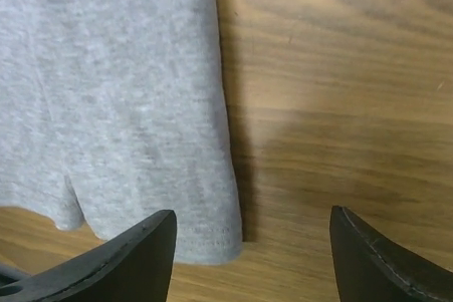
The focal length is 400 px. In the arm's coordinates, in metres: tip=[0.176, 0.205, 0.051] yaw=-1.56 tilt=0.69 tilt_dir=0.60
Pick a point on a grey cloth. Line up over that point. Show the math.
Grey cloth: pixel (84, 108)
Where the gripper would land: (281, 191)
Gap right in the picture ≈ -0.102 m
Gap up in the picture ≈ 0.032 m
Picture right, in the arm's axes = (cos(yaw), sin(yaw)) = (cos(-1.56), sin(-1.56)) = (0.011, -1.000)
Picture up, in the arm's axes = (-sin(yaw), cos(yaw)) = (1.000, 0.011)
Move = gap right × picture right + gap up × picture up = -0.102 × (0.011, -1.000) + 0.032 × (1.000, 0.011) = (0.031, 0.102) m
New position = tip + move = (0.176, 0.205) + (0.031, 0.102) = (0.207, 0.307) m
Length of the move = √(0.031² + 0.102²) = 0.107 m
Lined up before moving (within 0.02 m)? 0.107 ≥ 0.02, so no
